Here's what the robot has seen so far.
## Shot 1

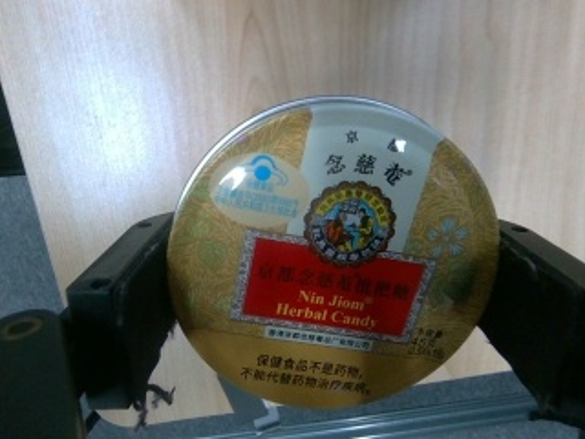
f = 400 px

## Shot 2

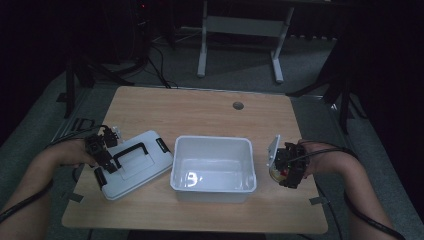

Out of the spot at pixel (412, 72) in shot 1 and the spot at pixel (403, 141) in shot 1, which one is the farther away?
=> Comparing how far the spot at pixel (412, 72) in shot 1 and the spot at pixel (403, 141) in shot 1 are from the camera, the farther is the spot at pixel (412, 72) in shot 1.
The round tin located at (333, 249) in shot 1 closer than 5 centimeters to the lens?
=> No
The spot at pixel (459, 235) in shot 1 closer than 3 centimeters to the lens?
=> No
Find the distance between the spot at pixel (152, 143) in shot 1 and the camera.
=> The range from the camera to the spot at pixel (152, 143) in shot 1 is 21.2 centimeters.
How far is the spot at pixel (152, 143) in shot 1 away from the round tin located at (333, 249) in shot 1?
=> A straight line from the spot at pixel (152, 143) in shot 1 to the round tin located at (333, 249) in shot 1 would be 16.9 centimeters long.
